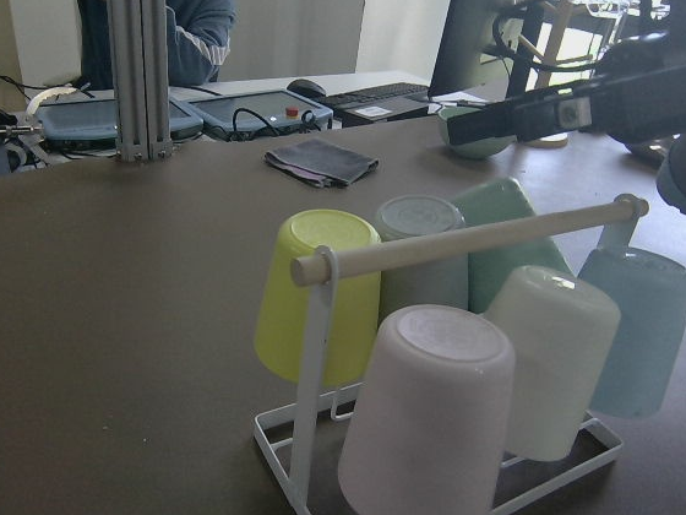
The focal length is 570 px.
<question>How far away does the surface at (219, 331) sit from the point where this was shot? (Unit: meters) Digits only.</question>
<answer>0.449</answer>
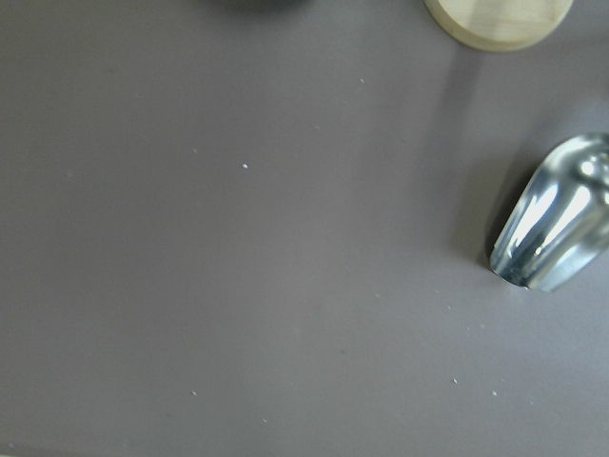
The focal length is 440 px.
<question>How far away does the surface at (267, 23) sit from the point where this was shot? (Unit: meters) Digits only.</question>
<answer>0.375</answer>
